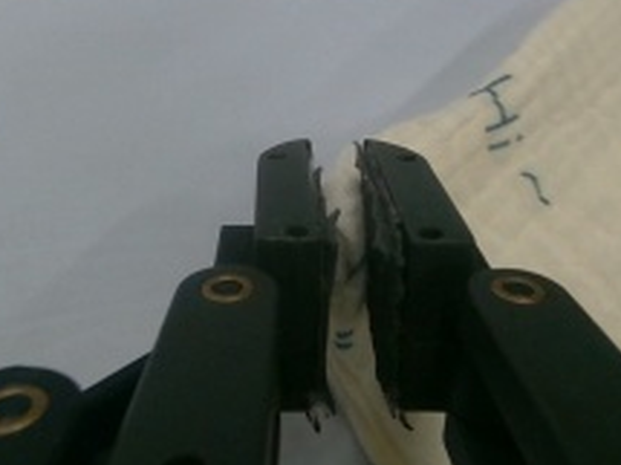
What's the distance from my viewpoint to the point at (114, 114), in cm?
Maybe 13.5 cm.
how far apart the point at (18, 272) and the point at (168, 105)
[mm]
Just about 48 mm.
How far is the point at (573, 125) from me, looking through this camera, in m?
Maybe 0.151 m.
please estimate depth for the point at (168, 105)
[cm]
Around 13.8 cm.
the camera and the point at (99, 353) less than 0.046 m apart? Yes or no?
No.
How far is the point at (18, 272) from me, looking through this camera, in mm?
118 mm.
